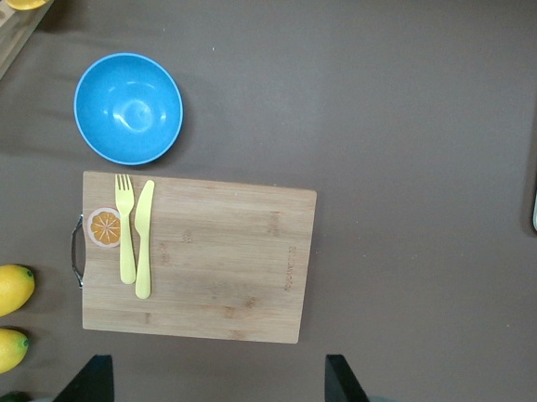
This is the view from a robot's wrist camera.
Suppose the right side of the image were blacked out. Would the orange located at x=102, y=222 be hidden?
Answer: no
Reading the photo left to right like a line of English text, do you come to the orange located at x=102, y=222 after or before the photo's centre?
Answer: before
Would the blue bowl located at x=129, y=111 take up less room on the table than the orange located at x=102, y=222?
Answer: no
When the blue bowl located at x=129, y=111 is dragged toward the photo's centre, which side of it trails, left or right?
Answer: left
